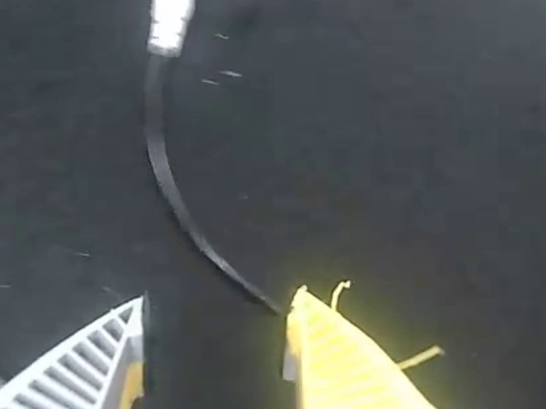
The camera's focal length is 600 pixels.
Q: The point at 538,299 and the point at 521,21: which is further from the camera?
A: In terms of distance to the camera, between the point at 538,299 and the point at 521,21 the larger belongs to the point at 521,21.
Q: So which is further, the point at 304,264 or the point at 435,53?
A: Of the pair the point at 304,264 and the point at 435,53, the one farther out is the point at 435,53.
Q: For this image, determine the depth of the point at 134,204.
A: The point at 134,204 is at a depth of 211 mm.
